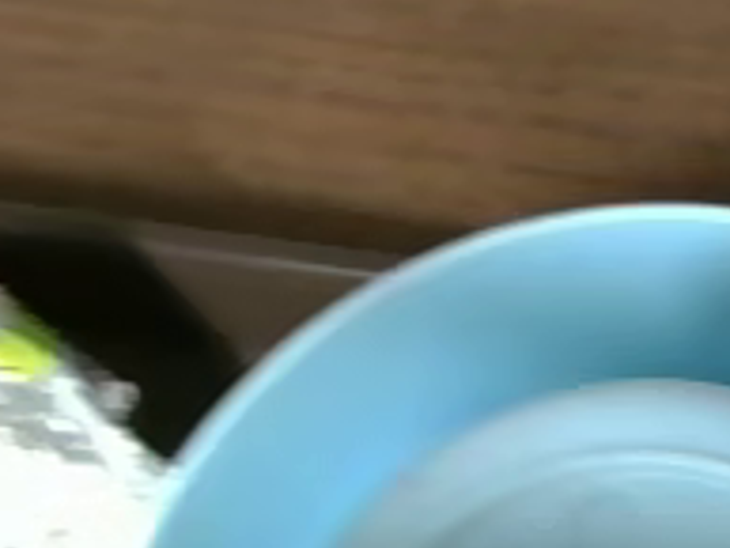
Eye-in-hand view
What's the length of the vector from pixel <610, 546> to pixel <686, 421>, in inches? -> 0.4
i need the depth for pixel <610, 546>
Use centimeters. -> 8.5
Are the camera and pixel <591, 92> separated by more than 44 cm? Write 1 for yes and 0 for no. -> 0
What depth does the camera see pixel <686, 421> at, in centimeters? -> 8.8
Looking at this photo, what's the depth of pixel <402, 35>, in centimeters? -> 20.6
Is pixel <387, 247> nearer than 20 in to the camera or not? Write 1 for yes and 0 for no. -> 1
